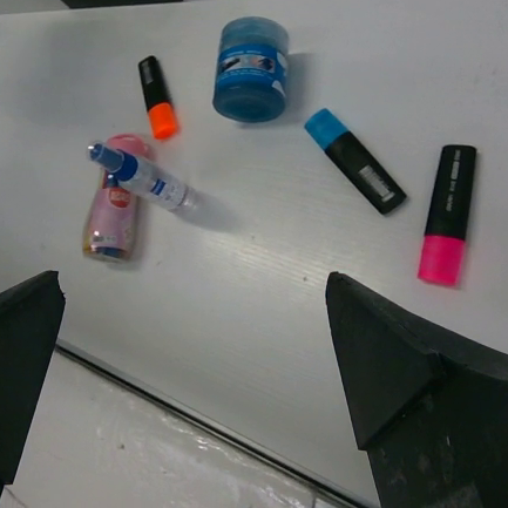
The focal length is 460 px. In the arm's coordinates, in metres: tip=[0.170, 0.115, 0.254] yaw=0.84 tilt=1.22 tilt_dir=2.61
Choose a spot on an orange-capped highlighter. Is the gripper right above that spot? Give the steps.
Orange-capped highlighter: at (162, 120)
Spot straight below the gripper: (353, 331)
Gap right in the image ≈ -0.171 m
Gap up in the image ≈ 0.215 m
Image right, in the arm's axes = (cos(yaw), sin(yaw)) = (cos(0.84), sin(0.84)) = (0.667, 0.745)
Image up, in the arm's axes = (-sin(yaw), cos(yaw)) = (-0.745, 0.667)
Move = gap right × image right + gap up × image up = -0.171 × (0.667, 0.745) + 0.215 × (-0.745, 0.667) = (-0.274, 0.016) m
Target = tip + move = (0.170, 0.115) + (-0.274, 0.016) = (-0.104, 0.131) m
Distance to move = √((-0.274)² + 0.016²) = 0.274 m
Lined up (within 0.02 m)? 0.274 ≥ 0.02, so no
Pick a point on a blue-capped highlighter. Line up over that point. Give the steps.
Blue-capped highlighter: at (343, 147)
Spot straight below the gripper: (353, 331)
Gap right in the image ≈ 0.007 m, ignoring height (the point only appears left of the landing spot because of the viewpoint)
Gap up in the image ≈ 0.146 m
Image right, in the arm's axes = (cos(yaw), sin(yaw)) = (cos(0.84), sin(0.84)) = (0.667, 0.745)
Image up, in the arm's axes = (-sin(yaw), cos(yaw)) = (-0.745, 0.667)
Move = gap right × image right + gap up × image up = 0.007 × (0.667, 0.745) + 0.146 × (-0.745, 0.667) = (-0.104, 0.103) m
Target = tip + move = (0.170, 0.115) + (-0.104, 0.103) = (0.066, 0.218) m
Distance to move = √((-0.104)² + 0.103²) = 0.146 m
Lined up already (within 0.02 m)? 0.146 ≥ 0.02, so no
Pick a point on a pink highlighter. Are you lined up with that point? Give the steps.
Pink highlighter: at (441, 261)
Spot straight below the gripper: (353, 331)
Gap right in the image ≈ 0.067 m
Gap up in the image ≈ 0.045 m
Image right, in the arm's axes = (cos(yaw), sin(yaw)) = (cos(0.84), sin(0.84)) = (0.667, 0.745)
Image up, in the arm's axes = (-sin(yaw), cos(yaw)) = (-0.745, 0.667)
Move = gap right × image right + gap up × image up = 0.067 × (0.667, 0.745) + 0.045 × (-0.745, 0.667) = (0.011, 0.080) m
Target = tip + move = (0.170, 0.115) + (0.011, 0.080) = (0.181, 0.195) m
Distance to move = √(0.011² + 0.080²) = 0.081 m
Lined up (within 0.02 m)? 0.081 ≥ 0.02, so no
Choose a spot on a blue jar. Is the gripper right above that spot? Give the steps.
Blue jar: at (254, 49)
Spot straight below the gripper: (353, 331)
Gap right in the image ≈ -0.050 m
Gap up in the image ≈ 0.229 m
Image right, in the arm's axes = (cos(yaw), sin(yaw)) = (cos(0.84), sin(0.84)) = (0.667, 0.745)
Image up, in the arm's axes = (-sin(yaw), cos(yaw)) = (-0.745, 0.667)
Move = gap right × image right + gap up × image up = -0.050 × (0.667, 0.745) + 0.229 × (-0.745, 0.667) = (-0.204, 0.115) m
Target = tip + move = (0.170, 0.115) + (-0.204, 0.115) = (-0.034, 0.230) m
Distance to move = √((-0.204)² + 0.115²) = 0.234 m
Lined up (within 0.02 m)? 0.234 ≥ 0.02, so no
